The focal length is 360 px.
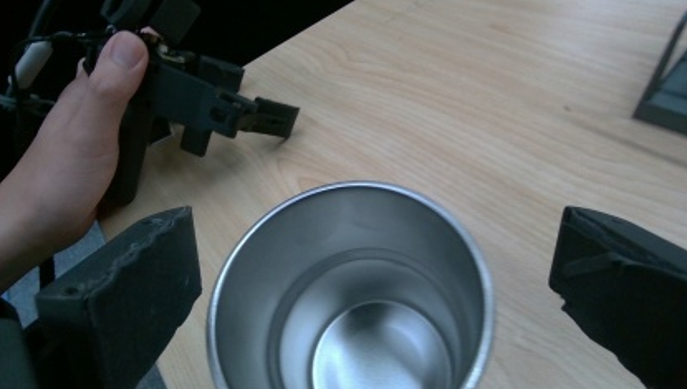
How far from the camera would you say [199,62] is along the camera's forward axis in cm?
29.6

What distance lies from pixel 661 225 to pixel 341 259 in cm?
15.9

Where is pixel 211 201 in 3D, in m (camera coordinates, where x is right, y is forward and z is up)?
(-0.093, 0.252, -0.005)

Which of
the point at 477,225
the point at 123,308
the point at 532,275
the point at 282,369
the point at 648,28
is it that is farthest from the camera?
the point at 648,28

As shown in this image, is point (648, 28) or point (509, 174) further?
point (648, 28)

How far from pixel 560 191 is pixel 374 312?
0.124 meters

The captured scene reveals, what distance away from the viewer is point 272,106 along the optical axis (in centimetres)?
24.6

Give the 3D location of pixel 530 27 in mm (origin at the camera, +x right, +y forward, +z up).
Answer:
(158, 302, 141)

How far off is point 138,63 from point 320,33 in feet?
0.724

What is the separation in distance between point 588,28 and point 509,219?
20.0cm

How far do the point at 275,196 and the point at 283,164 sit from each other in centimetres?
2.9

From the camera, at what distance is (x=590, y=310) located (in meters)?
0.074

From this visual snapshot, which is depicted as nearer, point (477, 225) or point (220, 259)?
point (477, 225)

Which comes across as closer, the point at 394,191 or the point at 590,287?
the point at 590,287

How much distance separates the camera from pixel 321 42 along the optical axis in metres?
0.361

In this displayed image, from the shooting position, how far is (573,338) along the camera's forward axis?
5.98 inches

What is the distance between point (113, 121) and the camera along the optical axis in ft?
0.673

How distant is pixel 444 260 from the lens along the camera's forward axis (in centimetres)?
12.5

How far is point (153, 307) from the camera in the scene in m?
0.068

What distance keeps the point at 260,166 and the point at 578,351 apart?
214 mm

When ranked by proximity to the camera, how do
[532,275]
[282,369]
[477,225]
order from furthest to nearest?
[477,225]
[532,275]
[282,369]

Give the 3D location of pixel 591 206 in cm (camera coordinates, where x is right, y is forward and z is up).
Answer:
(13.1, 18.9, -0.6)

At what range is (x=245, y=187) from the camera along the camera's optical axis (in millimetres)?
253
